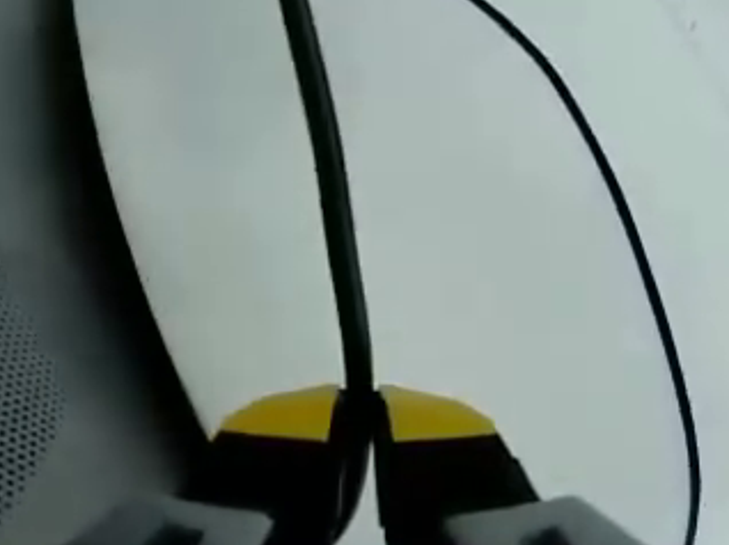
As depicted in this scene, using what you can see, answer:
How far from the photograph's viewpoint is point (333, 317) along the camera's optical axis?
21.8 cm

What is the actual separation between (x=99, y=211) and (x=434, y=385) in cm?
17.6

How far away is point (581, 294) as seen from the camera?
0.870ft

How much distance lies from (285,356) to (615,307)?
0.199m

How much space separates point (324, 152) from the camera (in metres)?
0.102

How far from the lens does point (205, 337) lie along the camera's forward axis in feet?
0.651

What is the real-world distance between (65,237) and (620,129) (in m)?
0.359

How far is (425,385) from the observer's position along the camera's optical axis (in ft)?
0.736

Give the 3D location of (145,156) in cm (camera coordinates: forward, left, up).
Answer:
(20.4, 10.2, 5.0)

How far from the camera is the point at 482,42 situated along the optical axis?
286 millimetres

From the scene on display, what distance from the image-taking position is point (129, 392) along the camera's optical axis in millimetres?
187

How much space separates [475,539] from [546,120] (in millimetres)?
285

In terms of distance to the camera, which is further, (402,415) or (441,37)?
(441,37)

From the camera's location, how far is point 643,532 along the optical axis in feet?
0.804

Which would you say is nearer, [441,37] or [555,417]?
[555,417]

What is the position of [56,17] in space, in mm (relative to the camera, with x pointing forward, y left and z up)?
(205, 178, 135)

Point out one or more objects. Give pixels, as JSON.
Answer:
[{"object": "cable", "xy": [315, 124]}]

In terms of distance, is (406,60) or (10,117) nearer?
(10,117)
